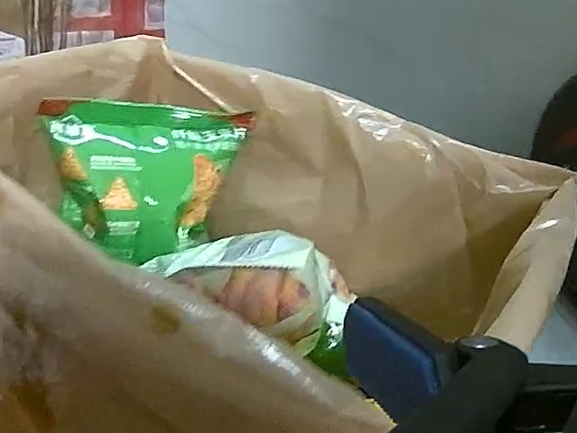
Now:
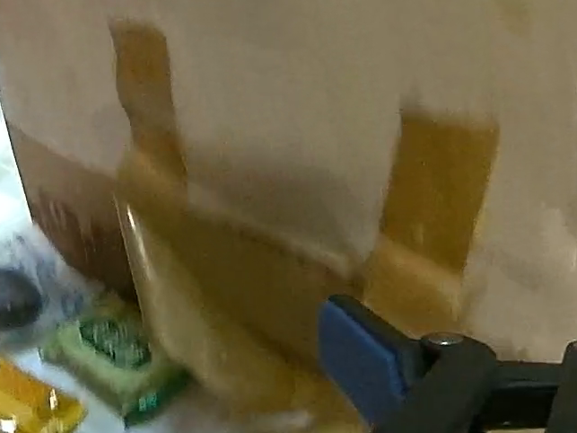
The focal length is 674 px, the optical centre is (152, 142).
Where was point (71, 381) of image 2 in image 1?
out of view
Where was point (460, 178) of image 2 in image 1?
out of view
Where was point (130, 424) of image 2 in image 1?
out of view
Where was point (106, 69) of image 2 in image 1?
out of view
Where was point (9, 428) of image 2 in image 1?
out of view
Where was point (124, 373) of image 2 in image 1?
out of view
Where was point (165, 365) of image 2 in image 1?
out of view
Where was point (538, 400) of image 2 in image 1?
on the gripper
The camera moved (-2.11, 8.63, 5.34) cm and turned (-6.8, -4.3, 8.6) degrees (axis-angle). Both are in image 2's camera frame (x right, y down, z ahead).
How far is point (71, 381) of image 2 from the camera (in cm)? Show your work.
Same point in image 1: out of view, so can't triangulate
Depth ≈ 30.0 cm
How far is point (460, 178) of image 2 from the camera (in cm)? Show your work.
Same point in image 1: out of view, so can't triangulate
Depth ≈ 16.3 cm
